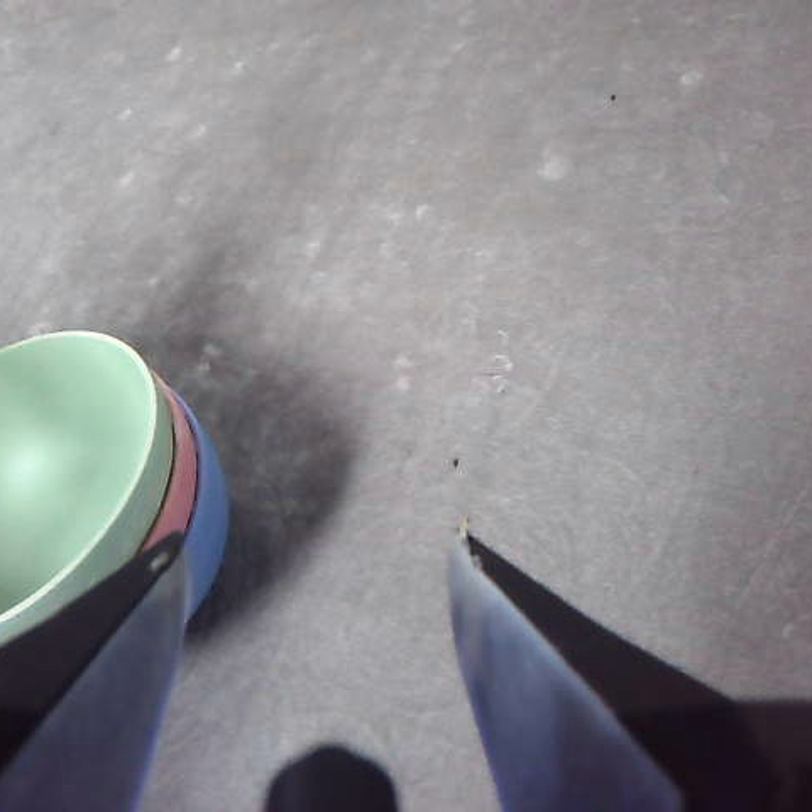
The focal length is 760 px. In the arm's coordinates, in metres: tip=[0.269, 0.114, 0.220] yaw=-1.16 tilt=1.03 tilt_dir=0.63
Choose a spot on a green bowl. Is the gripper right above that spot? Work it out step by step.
Green bowl: pixel (4, 491)
Going straight down, the gripper lands at: (498, 773)
Offset right in the picture ~ -0.215 m
Offset up in the picture ~ 0.127 m
Picture right, in the arm's axes = (cos(yaw), sin(yaw)) = (cos(-1.16), sin(-1.16)) = (0.399, -0.917)
Picture up, in the arm's axes = (-sin(yaw), cos(yaw)) = (0.917, 0.399)
Move = offset right * picture right + offset up * picture up = -0.215 * (0.399, -0.917) + 0.127 * (0.917, 0.399) = (0.031, 0.248) m
Target = tip + move = (0.269, 0.114) + (0.031, 0.248) = (0.300, 0.362) m
Length of the move = sqrt(0.031**2 + 0.248**2) = 0.250 m
Lined up (within 0.02 m)? 0.250 >= 0.02, so no
